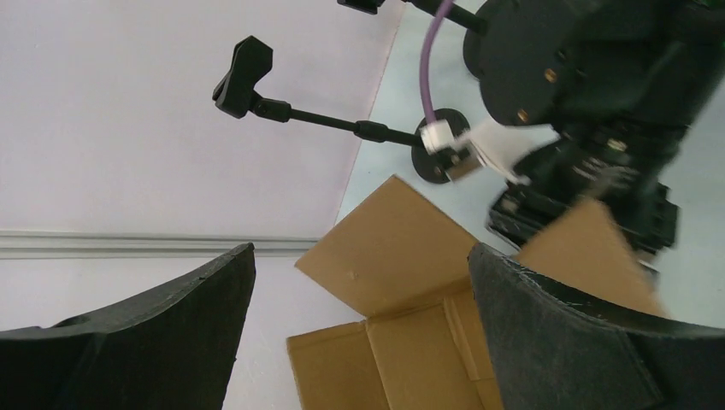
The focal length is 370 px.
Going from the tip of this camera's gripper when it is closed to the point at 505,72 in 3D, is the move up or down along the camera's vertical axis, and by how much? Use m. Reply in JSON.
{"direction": "up", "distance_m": 0.081}

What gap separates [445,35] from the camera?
0.556 m

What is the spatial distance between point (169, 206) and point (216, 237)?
0.347ft

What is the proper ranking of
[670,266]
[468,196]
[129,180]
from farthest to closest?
[129,180], [468,196], [670,266]

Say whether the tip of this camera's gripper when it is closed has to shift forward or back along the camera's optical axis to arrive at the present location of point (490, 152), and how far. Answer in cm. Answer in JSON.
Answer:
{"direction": "forward", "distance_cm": 11.3}

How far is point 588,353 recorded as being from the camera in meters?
0.070

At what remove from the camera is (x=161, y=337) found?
0.081 metres

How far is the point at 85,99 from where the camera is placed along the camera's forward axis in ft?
1.685

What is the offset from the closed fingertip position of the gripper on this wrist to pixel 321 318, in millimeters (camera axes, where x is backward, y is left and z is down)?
(-488, 75, 176)

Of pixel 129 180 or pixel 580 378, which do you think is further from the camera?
pixel 129 180

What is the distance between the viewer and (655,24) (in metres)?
0.147

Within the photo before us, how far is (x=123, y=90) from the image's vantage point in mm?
530

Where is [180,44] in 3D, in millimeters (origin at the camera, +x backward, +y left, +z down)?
(-538, 272, -237)

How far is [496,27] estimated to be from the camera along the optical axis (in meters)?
0.171

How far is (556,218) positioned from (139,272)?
611mm

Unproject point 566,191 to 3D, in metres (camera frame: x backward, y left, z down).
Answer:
(-0.233, -0.128, -0.009)

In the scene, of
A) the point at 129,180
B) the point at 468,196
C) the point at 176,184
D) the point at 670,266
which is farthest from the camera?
the point at 176,184

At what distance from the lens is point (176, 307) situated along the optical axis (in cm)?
8.7

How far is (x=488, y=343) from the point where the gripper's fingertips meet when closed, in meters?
0.057

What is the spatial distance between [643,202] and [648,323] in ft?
0.609

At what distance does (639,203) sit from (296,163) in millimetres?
586

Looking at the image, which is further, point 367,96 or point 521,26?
point 367,96

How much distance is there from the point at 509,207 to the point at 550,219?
0.026 m

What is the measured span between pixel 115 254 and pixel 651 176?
27.71 inches

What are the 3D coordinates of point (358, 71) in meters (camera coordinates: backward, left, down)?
(-0.685, 0.012, -0.250)

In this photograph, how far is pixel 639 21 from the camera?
14.4 centimetres
